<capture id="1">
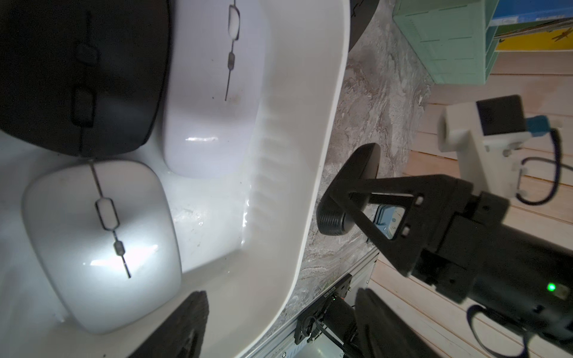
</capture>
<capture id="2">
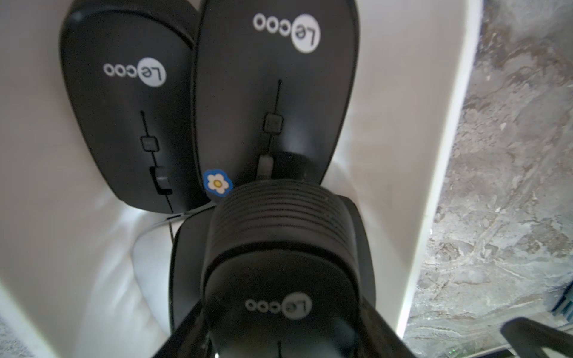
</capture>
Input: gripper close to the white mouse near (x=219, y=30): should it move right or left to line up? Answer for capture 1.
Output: left
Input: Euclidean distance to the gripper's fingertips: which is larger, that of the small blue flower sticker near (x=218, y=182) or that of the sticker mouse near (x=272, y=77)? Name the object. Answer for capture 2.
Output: sticker mouse
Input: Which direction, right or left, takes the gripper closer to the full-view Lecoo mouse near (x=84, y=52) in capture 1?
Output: left
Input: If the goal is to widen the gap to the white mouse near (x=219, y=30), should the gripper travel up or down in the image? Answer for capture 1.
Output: down
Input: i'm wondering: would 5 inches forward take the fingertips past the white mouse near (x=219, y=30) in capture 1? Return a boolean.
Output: True
